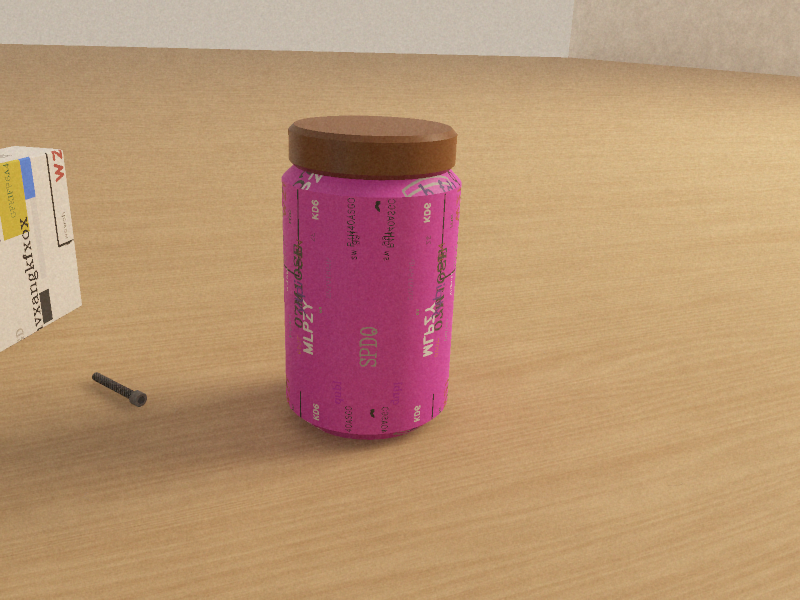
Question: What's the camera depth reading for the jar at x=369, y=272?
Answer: approx. 25.7 centimetres

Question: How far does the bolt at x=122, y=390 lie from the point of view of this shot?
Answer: approx. 31.0 centimetres

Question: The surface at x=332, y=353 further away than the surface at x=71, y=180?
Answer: no

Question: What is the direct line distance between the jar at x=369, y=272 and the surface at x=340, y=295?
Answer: approx. 1.4 centimetres

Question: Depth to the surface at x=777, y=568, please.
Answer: approx. 22.6 centimetres

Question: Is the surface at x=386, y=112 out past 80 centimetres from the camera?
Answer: yes

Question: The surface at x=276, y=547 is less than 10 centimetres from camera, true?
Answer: no

